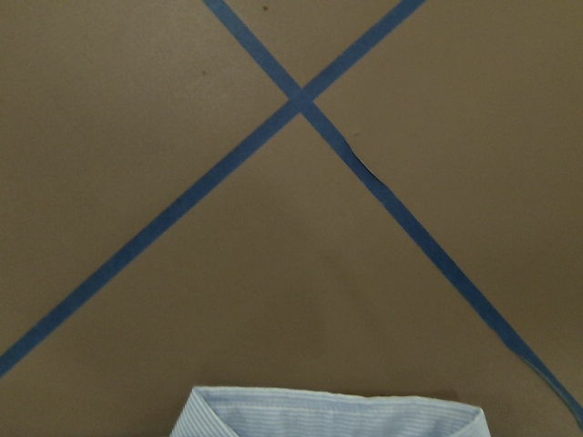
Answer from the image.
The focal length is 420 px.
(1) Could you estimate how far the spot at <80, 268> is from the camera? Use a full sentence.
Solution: Measured from the camera, the spot at <80, 268> is 24.9 cm away.
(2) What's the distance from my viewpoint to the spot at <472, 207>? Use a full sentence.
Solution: From the viewpoint of this photo, the spot at <472, 207> is 25.2 cm away.
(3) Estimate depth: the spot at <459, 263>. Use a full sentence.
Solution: The range from the camera to the spot at <459, 263> is 25.0 cm.
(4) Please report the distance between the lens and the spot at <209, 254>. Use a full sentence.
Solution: Seen from the camera, the spot at <209, 254> lies at a depth of 25.1 cm.
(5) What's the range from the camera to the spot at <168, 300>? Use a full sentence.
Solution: Looking through the camera, the spot at <168, 300> is about 24.9 cm away.
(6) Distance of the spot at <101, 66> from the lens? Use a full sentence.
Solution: The camera is separated from the spot at <101, 66> by 25.7 cm.
